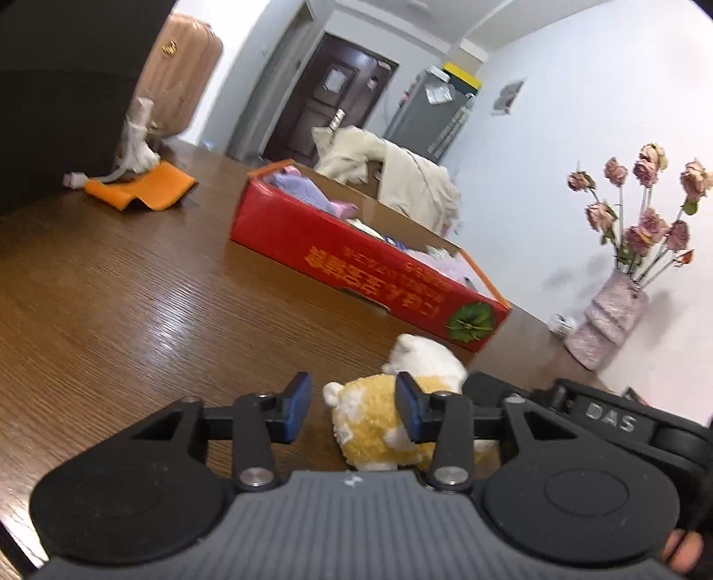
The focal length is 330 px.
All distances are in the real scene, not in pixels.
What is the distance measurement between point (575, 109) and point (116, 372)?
1.773 meters

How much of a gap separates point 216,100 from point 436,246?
259.9 cm

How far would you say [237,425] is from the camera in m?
0.081

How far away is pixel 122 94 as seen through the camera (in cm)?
25.3

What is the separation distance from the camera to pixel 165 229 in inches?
11.38

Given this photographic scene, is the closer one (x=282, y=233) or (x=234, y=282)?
(x=234, y=282)

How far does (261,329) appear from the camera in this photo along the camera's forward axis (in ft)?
0.805

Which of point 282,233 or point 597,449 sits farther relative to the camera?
point 282,233

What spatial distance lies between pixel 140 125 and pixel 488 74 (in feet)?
10.772

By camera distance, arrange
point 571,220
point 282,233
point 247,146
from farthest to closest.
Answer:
1. point 247,146
2. point 571,220
3. point 282,233

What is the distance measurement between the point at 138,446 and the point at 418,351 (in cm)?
19.7

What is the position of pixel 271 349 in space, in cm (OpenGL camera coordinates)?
(-6.0, -3.7, -23.2)

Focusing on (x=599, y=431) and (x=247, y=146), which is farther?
(x=247, y=146)

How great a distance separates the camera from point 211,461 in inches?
5.46

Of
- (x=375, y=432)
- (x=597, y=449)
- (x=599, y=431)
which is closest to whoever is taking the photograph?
(x=597, y=449)

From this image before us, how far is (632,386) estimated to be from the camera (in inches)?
22.55

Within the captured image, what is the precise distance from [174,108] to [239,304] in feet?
1.420

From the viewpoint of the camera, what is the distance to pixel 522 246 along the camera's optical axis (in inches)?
49.82

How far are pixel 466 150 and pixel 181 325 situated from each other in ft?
8.664

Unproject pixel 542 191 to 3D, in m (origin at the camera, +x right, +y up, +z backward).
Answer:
(0.823, 0.467, -1.244)

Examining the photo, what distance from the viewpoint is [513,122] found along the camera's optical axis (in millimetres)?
1733

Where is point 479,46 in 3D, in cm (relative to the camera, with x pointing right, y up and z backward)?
(139.0, 279.5, -274.1)

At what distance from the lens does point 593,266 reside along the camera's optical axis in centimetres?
84.8
